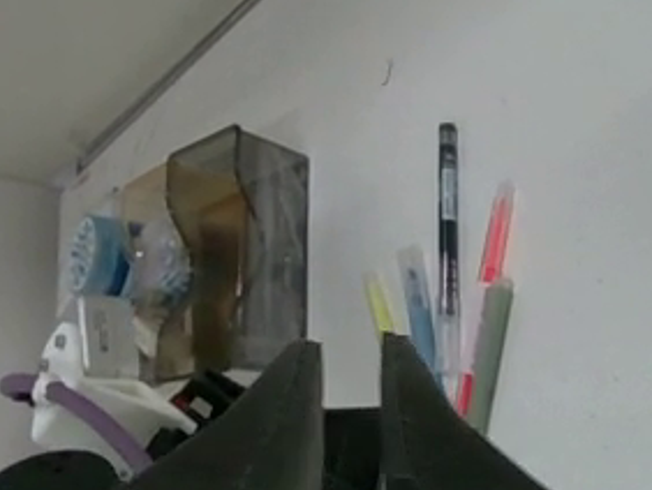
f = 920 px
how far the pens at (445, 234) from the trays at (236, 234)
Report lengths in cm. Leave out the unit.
15.3

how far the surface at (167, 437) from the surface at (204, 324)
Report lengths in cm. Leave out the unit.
23.3

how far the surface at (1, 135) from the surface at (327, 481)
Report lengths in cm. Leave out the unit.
66.9

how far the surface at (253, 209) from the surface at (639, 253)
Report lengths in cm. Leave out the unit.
26.1

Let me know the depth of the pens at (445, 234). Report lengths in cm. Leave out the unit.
50.1

